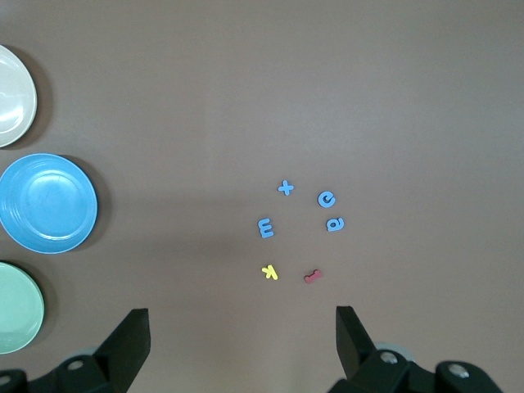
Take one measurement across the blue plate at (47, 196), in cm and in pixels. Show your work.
Actual size: about 19.6 cm
Edge pixels: (48, 154), (48, 253)
Apparent size = 253 - 154 = 99 px
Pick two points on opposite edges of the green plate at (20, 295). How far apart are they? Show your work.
Actual size: about 15.8 cm
Edge pixels: (22, 271), (22, 347)
Apparent size = 347 - 271 = 76 px
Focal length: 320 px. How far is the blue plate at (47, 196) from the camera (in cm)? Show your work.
Distance from the camera = focal length * actual size / apparent size = 320 * 19.6 / 99 = 63.4 cm
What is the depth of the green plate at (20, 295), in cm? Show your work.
Distance from the camera = focal length * actual size / apparent size = 320 * 15.8 / 76 = 66.5 cm
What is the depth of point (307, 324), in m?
0.657
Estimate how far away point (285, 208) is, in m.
0.630
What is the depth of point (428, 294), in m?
0.644
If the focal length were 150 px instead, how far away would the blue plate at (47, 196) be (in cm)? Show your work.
Distance from the camera = focal length * actual size / apparent size = 150 * 19.6 / 99 = 29.7 cm
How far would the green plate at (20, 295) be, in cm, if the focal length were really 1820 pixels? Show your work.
Distance from the camera = focal length * actual size / apparent size = 1820 * 15.8 / 76 = 378.4 cm
